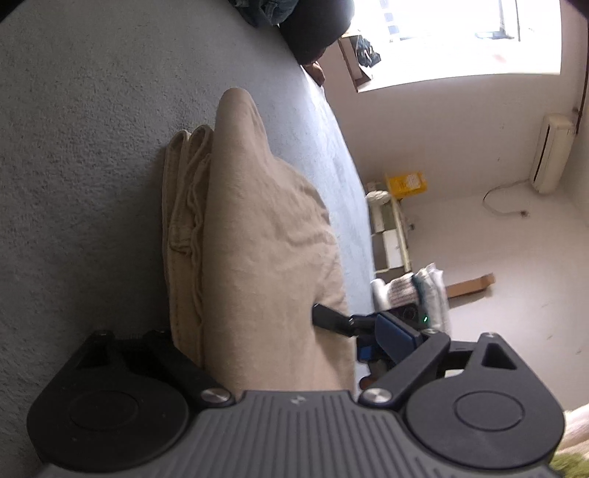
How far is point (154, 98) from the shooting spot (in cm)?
11.4

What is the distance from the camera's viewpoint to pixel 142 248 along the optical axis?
0.334ft

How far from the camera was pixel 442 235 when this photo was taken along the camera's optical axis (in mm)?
2183

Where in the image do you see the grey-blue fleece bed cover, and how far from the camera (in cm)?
[92, 147], 7.9 cm

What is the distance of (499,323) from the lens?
162.8 cm

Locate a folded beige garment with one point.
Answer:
[258, 228]

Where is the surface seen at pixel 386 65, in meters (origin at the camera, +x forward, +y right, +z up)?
(1.620, 0.666, 1.387)

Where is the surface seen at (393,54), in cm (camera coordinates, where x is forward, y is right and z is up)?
(164.0, 75.4, 154.5)

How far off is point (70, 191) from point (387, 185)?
7.236ft

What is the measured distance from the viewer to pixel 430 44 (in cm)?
144.4

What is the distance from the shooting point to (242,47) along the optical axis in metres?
0.237

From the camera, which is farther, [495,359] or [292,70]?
[292,70]

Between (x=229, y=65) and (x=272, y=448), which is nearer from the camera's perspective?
(x=272, y=448)

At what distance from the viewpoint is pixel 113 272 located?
0.087 metres

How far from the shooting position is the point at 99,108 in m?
0.081

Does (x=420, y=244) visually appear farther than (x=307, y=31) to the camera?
Yes

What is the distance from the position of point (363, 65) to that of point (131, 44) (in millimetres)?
1958

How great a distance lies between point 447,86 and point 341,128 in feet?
2.867

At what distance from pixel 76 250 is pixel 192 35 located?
0.597ft
